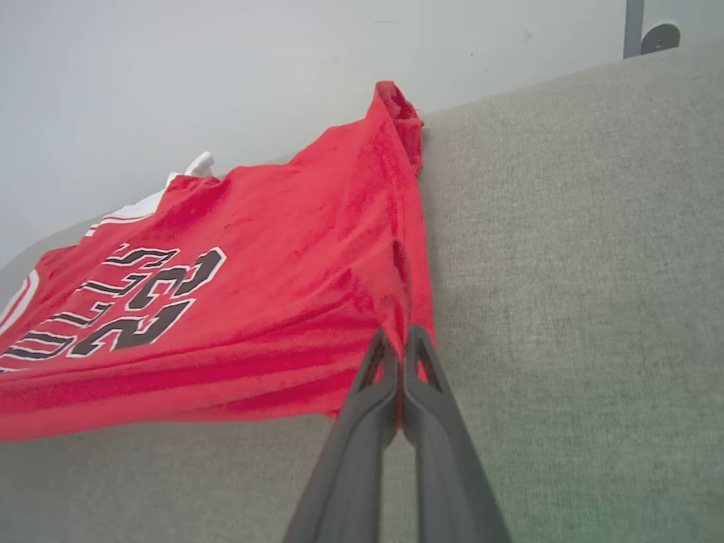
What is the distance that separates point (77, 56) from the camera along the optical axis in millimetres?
529

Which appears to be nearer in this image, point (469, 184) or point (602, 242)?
point (602, 242)

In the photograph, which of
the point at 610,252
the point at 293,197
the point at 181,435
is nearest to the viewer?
the point at 610,252

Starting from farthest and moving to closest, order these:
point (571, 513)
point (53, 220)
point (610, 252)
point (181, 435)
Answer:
point (53, 220) → point (181, 435) → point (610, 252) → point (571, 513)

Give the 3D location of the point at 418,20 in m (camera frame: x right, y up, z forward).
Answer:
(0.067, 0.292, 0.423)

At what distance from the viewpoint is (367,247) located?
0.202m

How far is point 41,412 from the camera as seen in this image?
0.635 feet

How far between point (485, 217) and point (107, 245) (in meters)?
0.335

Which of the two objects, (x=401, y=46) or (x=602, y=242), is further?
(x=401, y=46)

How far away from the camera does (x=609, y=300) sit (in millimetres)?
154

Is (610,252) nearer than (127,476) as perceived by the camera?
Yes

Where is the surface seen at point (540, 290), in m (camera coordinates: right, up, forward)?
(0.085, -0.009, 0.170)

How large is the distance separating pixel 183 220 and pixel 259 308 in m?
0.176

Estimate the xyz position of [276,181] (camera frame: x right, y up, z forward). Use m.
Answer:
(-0.069, 0.075, 0.315)

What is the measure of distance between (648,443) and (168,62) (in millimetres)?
637

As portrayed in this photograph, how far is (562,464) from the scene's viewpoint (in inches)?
5.13

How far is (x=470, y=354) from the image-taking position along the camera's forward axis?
167 millimetres

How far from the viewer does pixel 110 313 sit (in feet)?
0.878

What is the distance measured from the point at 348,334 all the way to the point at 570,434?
0.095 metres

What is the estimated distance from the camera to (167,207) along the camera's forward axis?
347 millimetres

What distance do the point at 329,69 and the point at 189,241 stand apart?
316 mm

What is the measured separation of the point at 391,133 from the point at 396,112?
0.048m

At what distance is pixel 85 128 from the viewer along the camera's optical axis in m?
0.638
